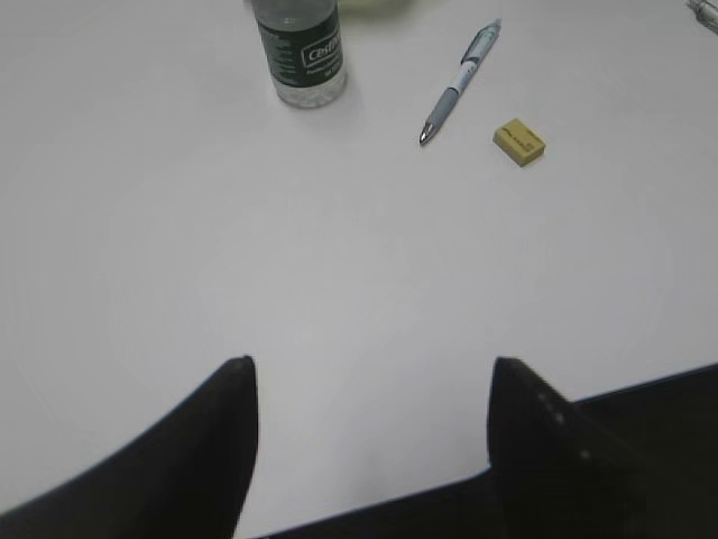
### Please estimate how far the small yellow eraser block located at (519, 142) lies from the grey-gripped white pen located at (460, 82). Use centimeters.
Approximately 7.2 centimeters.

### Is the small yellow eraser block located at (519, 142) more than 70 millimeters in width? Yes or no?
No

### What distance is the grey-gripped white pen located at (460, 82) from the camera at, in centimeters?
Somewhere near 43.2 centimeters.

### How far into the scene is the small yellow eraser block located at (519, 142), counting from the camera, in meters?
Close to 0.400 meters.

